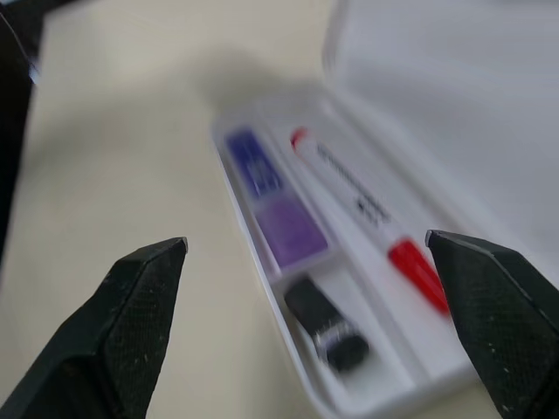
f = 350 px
The depth of the point at 402,156 is 7.4 in.
Behind the point at 348,210, at a greater camera distance, sits the point at 263,127, by 2.2 in.
Of the point at 136,369 and the point at 341,195, the one farther from the camera is the point at 341,195.
The camera is separated from the point at 267,169 by 8.3 in.
Along the camera's viewing axis, the point at 523,394 is 2.5 in out.
